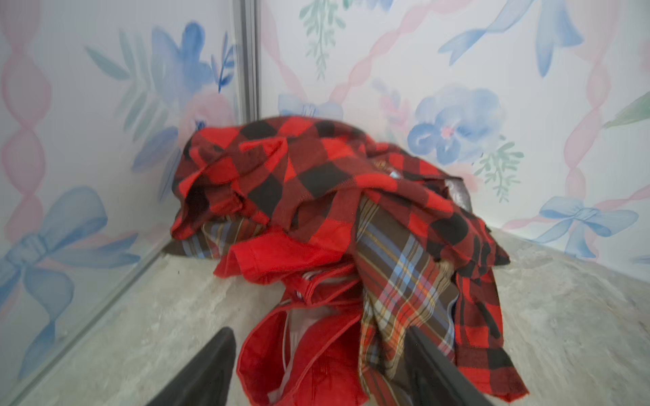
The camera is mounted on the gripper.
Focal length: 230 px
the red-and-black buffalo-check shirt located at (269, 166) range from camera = 23.7 cm
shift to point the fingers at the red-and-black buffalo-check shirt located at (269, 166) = left 5.0 cm, up 1.7 cm
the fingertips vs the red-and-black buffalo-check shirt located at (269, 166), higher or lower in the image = lower
